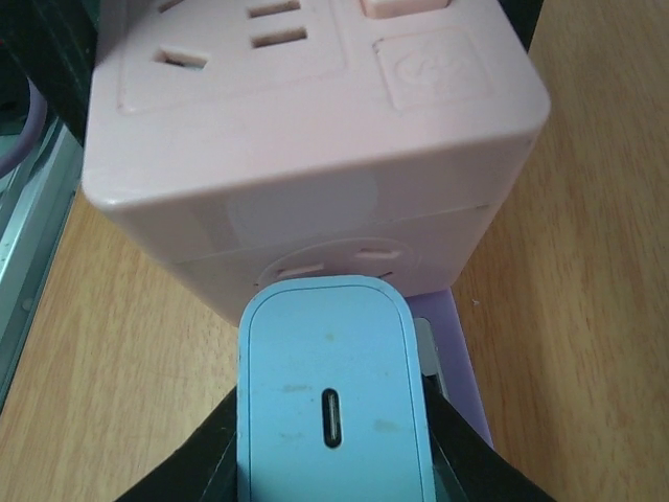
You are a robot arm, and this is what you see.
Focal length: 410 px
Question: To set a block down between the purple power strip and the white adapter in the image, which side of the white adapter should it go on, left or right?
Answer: Right

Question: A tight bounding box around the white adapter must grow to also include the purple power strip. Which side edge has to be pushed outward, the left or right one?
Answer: Right

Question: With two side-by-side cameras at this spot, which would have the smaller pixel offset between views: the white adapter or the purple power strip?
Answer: The purple power strip

